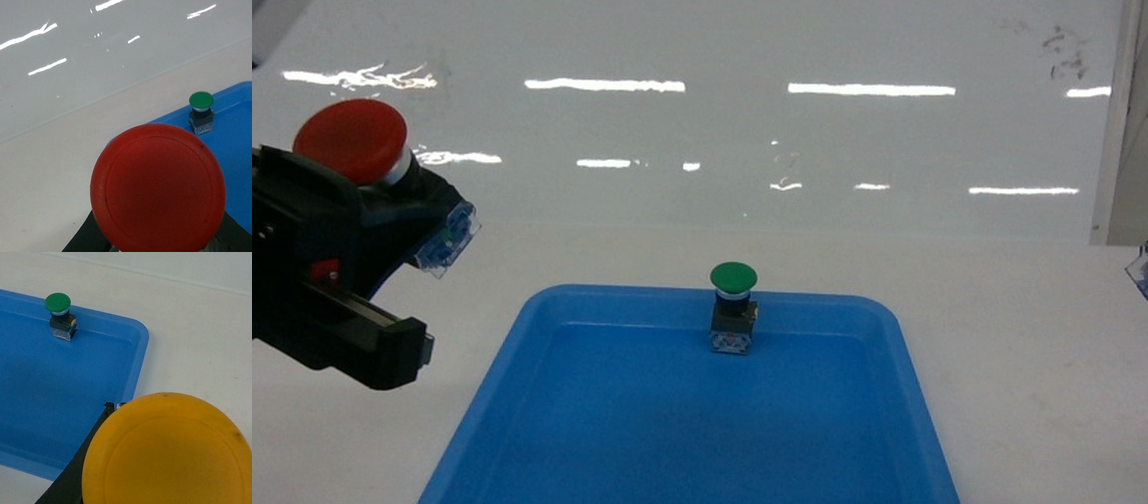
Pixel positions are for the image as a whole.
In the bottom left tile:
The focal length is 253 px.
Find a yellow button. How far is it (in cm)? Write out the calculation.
Location: (170, 460)
Edges: (88, 448), (249, 448)
Size in pixels = 249 - 88 = 161 px
Actual size ≈ 4.3 cm
Distance = focal length × actual size / size in pixels = 253 × 4.3 / 161 = 6.8 cm
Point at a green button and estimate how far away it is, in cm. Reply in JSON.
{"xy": [59, 314], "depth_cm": 37.2}
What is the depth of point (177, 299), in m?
0.494
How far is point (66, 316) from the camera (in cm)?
38.2
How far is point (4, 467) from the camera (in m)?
0.310
